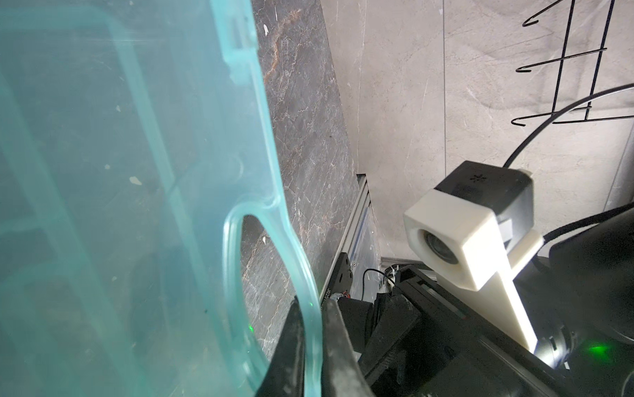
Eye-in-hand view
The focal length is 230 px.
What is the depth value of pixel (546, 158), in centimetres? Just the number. 45.1
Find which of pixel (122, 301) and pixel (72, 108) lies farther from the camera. pixel (122, 301)
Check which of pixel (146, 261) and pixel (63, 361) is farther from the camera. pixel (146, 261)
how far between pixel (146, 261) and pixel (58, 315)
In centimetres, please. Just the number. 3.9
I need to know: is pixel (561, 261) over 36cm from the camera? no
